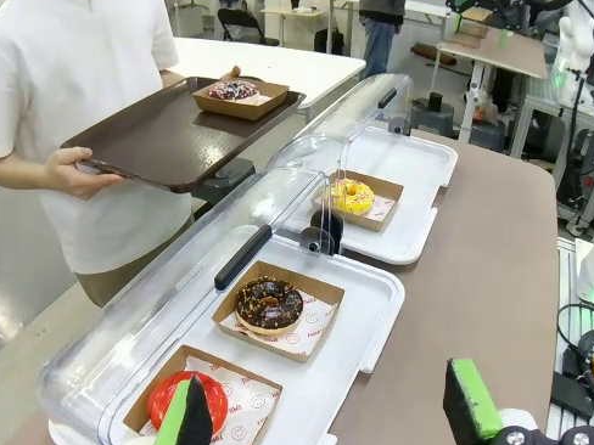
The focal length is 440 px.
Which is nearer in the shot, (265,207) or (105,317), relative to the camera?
(105,317)

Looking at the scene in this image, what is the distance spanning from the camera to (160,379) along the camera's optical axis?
0.483 m

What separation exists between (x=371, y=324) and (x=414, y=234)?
224 mm

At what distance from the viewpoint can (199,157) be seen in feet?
1.792

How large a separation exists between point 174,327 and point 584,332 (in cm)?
82.5

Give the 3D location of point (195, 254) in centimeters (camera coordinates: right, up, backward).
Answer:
(-10.3, -3.2, -43.9)

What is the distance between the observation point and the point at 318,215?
26.54 inches

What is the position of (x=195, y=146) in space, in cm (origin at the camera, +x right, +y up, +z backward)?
(-13.4, 10.2, -56.9)

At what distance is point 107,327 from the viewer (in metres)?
0.376

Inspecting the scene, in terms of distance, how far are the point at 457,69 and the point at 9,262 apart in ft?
13.675

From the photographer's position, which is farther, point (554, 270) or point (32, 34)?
point (554, 270)

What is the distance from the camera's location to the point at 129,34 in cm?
64.9

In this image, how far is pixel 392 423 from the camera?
480mm

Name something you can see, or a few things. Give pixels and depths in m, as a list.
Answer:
- red donut (218, 396): 0.465 m

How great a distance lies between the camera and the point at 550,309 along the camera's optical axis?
627 millimetres

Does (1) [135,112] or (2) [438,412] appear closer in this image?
(2) [438,412]

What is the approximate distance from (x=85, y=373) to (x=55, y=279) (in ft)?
5.797

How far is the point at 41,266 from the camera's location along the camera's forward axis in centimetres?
187.8
